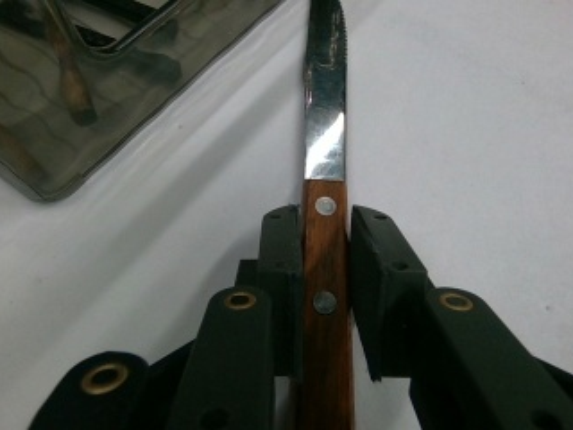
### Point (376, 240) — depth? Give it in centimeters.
8.2cm

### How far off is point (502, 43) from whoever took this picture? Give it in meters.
0.152m

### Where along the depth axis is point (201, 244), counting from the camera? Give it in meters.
0.115m

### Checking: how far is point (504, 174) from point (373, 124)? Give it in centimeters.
4.6cm

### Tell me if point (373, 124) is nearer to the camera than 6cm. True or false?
false

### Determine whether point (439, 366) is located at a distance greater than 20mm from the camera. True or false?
true

